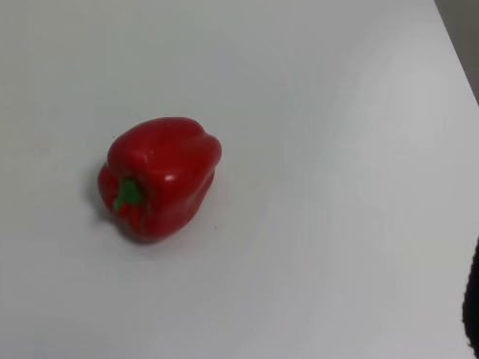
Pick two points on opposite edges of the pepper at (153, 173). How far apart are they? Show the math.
Physical size: about 7.6 cm
Opposite edges: (108, 151), (203, 199)
Apparent size = sqrt((203 - 108)^2 + (199 - 151)^2) = 106 px
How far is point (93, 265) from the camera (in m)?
0.407
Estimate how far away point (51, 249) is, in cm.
41.5
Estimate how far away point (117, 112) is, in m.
0.505
